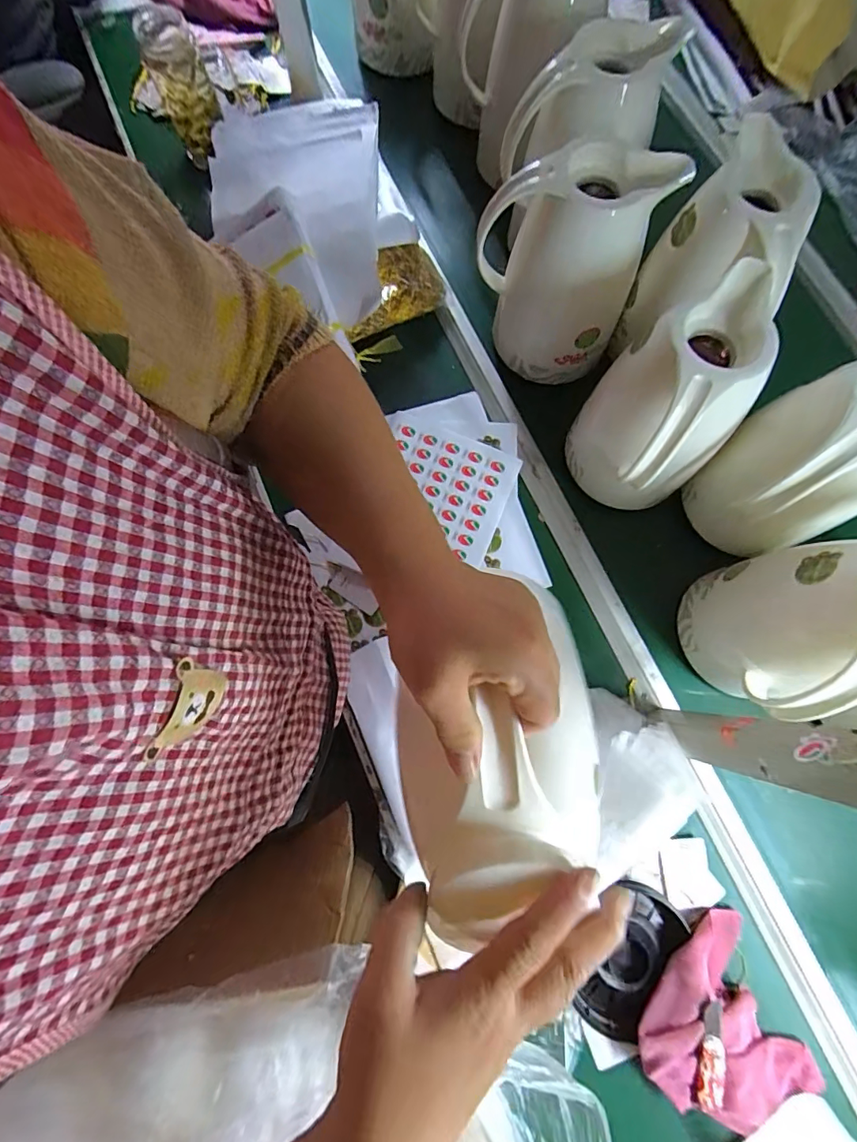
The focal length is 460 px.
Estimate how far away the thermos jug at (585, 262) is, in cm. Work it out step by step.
Opposite edges: (648, 149), (529, 381)
Physical size ≈ 31.6 cm
Size in pixels = √((648 − 529)² + (381 − 149)²) = 261 px
Depth = focal length × physical size / size in pixels = 460 × 31.6 / 261 = 55.7 cm
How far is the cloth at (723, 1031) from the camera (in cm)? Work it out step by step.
Opposite edges: (715, 908), (814, 1096)
Physical size ≈ 21.6 cm
Size in pixels = √((814 − 715)² + (1096 − 908)²) = 212 px
Depth = focal length × physical size / size in pixels = 460 × 21.6 / 212 = 46.9 cm
